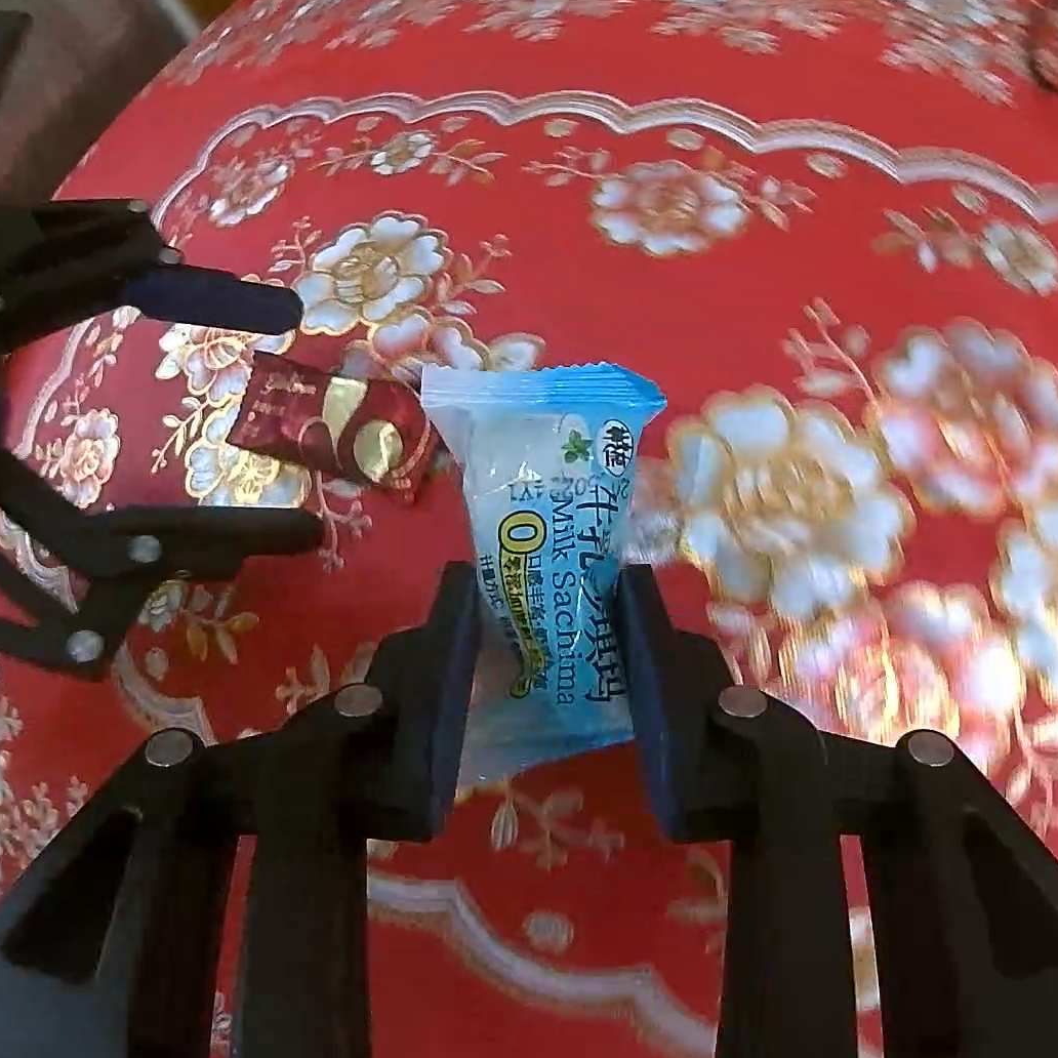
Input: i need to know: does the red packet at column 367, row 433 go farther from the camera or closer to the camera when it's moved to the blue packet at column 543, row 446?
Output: Closer
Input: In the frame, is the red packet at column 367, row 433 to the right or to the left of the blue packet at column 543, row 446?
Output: Left
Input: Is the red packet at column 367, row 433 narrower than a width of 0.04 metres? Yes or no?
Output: Yes
